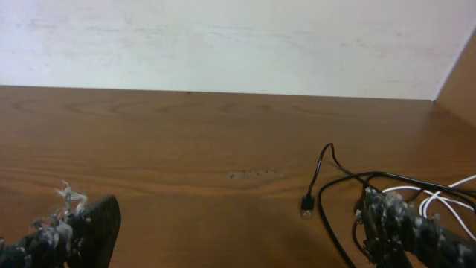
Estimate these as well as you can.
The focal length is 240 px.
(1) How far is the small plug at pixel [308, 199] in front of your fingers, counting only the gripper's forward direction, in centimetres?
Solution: About 18.5 centimetres.
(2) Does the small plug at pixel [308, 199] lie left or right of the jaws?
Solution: Right for the small plug at pixel [308, 199].
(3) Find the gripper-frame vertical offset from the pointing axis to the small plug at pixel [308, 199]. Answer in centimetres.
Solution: Go 14.4 centimetres down.
